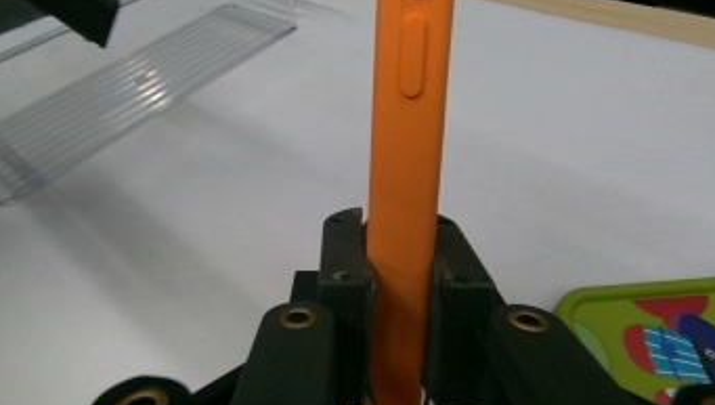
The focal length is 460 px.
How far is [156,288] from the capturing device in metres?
0.21

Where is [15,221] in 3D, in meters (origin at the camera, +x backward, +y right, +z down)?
(-0.249, -0.194, 0.011)

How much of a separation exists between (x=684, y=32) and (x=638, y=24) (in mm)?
33

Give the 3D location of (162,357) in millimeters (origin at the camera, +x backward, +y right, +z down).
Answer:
(-185, -81, 65)

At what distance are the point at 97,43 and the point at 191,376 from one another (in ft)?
0.48

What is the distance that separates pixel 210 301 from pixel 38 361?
7.6 cm

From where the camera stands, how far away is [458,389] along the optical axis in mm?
77

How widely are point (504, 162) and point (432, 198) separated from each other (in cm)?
18.1

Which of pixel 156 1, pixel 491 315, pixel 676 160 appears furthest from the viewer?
pixel 156 1

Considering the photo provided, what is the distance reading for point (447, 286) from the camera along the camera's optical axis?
75mm

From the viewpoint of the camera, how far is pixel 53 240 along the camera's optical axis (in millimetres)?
236

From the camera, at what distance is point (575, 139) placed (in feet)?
0.84

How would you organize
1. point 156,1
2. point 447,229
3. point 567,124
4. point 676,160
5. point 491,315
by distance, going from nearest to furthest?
point 491,315 < point 447,229 < point 676,160 < point 567,124 < point 156,1

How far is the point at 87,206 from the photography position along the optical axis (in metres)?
0.25

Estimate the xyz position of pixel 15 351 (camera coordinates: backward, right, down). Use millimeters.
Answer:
(-192, -150, 65)

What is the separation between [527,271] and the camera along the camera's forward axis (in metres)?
0.20

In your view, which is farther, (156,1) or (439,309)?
(156,1)

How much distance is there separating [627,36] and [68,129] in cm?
39.5

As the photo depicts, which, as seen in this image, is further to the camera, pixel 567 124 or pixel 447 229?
pixel 567 124

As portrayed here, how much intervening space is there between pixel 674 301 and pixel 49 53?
451mm

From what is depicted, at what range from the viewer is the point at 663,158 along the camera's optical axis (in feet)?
0.78

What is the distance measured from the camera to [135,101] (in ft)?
1.07

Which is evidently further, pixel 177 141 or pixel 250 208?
pixel 177 141
